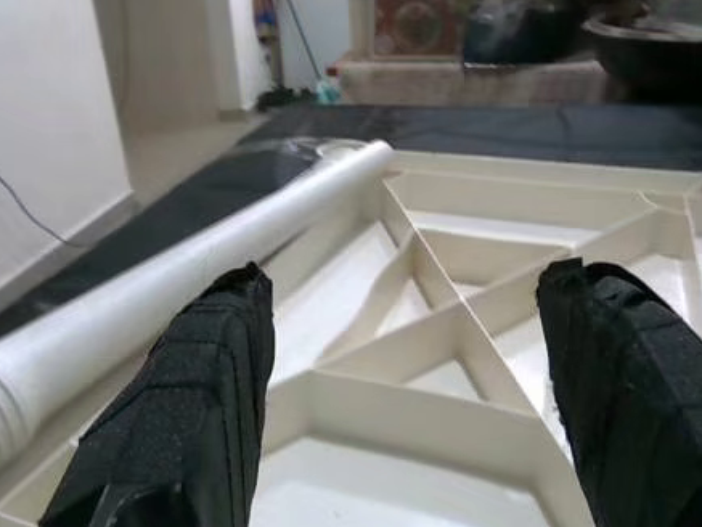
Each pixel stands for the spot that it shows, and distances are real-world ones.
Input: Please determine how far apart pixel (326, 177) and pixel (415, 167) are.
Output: Around 11.8 cm, point to point.
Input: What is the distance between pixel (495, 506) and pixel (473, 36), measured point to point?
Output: Straight line: 101.5 cm.
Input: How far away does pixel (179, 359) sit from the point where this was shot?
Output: Depth: 7.6 cm.
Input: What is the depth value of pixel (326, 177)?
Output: Depth: 44.8 cm.
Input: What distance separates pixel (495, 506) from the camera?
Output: Close to 24.6 cm.
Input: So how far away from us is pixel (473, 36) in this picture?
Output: Somewhere near 112.1 cm.
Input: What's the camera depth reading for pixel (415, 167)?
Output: Maybe 54.1 cm.
